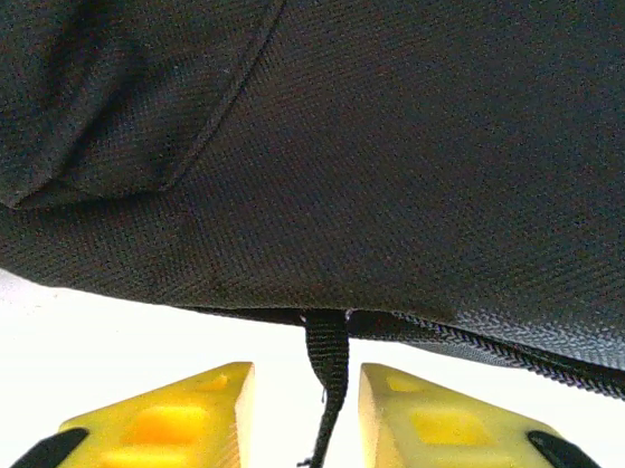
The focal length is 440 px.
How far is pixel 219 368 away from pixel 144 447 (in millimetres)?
28

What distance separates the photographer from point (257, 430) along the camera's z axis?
0.728 ft

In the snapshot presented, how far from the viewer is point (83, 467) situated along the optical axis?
5.6 cm

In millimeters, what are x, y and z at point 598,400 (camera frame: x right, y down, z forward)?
(120, 70, 186)

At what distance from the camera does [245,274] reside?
9.7 cm

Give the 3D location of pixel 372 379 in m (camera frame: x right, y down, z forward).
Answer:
(0.011, 0.027, 0.083)

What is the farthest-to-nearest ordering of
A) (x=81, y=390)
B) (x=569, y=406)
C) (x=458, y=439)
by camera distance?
(x=81, y=390)
(x=569, y=406)
(x=458, y=439)

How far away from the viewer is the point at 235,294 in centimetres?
9.7

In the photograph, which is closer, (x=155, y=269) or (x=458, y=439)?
(x=458, y=439)

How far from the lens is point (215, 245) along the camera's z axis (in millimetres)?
100

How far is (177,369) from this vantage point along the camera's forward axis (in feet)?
0.746

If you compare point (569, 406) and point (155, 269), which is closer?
point (155, 269)

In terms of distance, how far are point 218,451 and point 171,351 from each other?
0.587 ft

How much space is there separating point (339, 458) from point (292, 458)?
0.024 meters

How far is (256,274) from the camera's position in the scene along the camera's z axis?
0.097 metres

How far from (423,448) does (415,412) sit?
1.0cm

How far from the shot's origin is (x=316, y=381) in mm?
212
